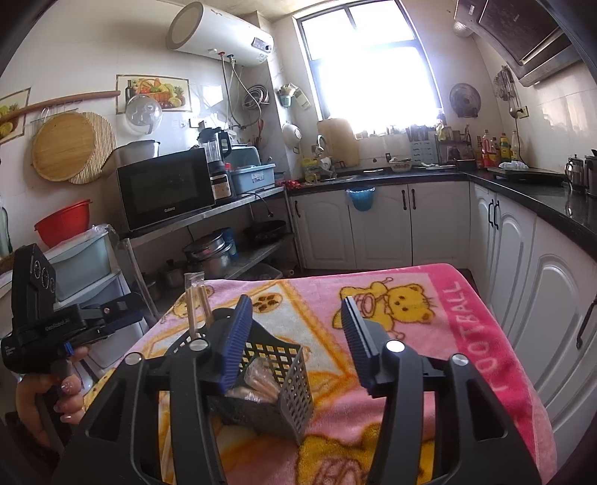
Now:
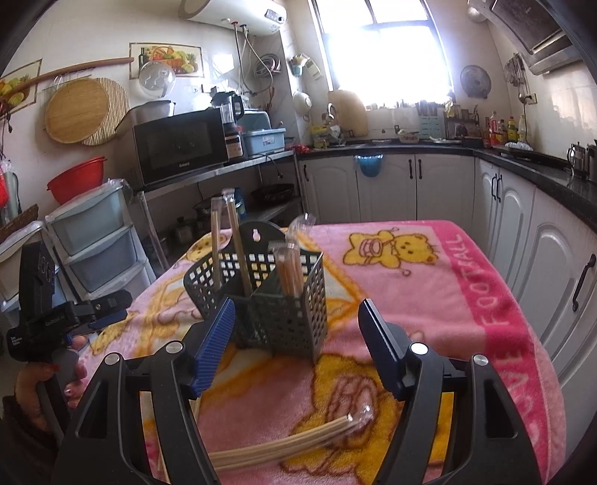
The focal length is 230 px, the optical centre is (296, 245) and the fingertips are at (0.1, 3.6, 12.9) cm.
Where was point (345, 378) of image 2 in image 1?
[329, 460]
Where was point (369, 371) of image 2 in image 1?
[354, 453]
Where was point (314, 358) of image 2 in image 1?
[298, 440]
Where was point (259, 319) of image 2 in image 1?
[242, 401]
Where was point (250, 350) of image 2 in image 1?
[235, 427]
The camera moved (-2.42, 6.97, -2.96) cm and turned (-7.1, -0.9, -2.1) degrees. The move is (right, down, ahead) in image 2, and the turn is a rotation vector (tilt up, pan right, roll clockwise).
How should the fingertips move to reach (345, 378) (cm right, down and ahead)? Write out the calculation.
In image 1: (329, 460)
Lens distortion: too large to triangulate
Depth ≈ 22.9 cm
Right of the camera ≈ 5.7 cm
Down from the camera ≈ 15.4 cm
Offset = (right, down, depth) − fingertips = (5.7, 15.4, 22.9) − (0.1, 3.6, 12.9) = (5.6, 11.8, 10.0) cm
Is that point where the fingertips would close? no
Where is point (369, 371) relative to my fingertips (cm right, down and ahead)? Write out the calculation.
In image 1: (354, 453)
Lens distortion: too large to triangulate
Depth ≈ 23.1 cm
Right of the camera ≈ 8.6 cm
Down from the camera ≈ 14.8 cm
Offset = (right, down, depth) − fingertips = (8.6, 14.8, 23.1) − (0.1, 3.6, 12.9) = (8.5, 11.2, 10.2) cm
Is that point where the fingertips would close? no
